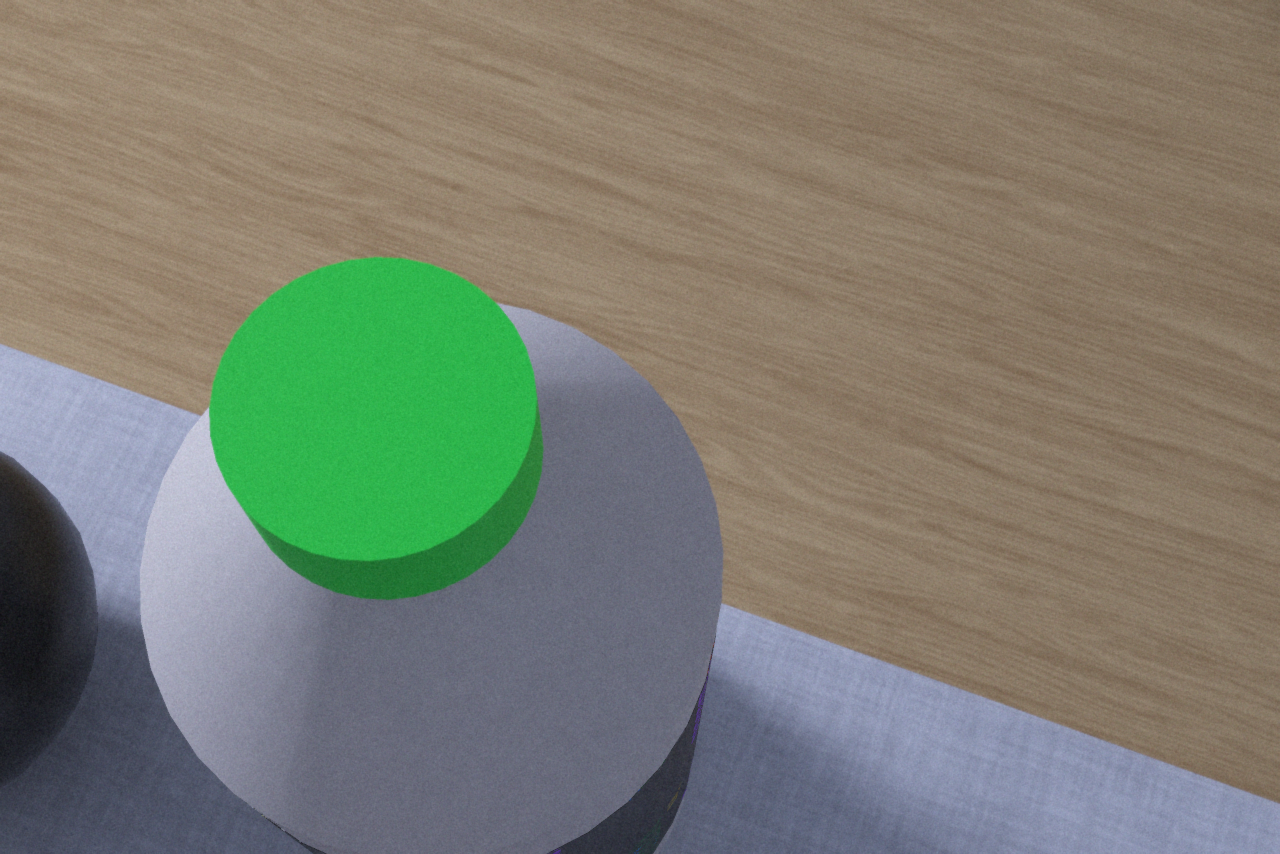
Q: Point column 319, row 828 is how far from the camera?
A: 191 millimetres.
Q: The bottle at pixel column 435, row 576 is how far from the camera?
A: 160 millimetres.
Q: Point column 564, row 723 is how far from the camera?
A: 186 millimetres.
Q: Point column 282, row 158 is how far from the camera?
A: 1293 millimetres.
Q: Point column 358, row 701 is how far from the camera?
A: 178 millimetres.
